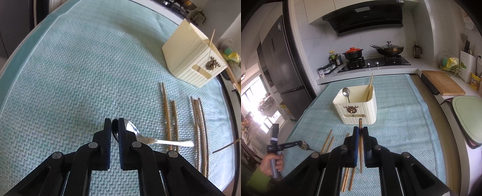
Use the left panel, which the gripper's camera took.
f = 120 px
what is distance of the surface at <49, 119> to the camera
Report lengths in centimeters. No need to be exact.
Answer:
It's 14 centimeters away.
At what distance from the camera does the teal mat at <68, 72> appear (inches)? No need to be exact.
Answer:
It's 7 inches away.
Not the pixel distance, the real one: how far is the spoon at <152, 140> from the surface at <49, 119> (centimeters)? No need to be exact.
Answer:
Somewhere around 16 centimeters.
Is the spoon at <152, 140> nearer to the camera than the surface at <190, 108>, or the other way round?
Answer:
Going with the spoon at <152, 140>.
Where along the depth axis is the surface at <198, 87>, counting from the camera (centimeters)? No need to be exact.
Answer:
Estimated at 32 centimeters.
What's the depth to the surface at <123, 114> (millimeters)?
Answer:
I'd say 182 millimeters.
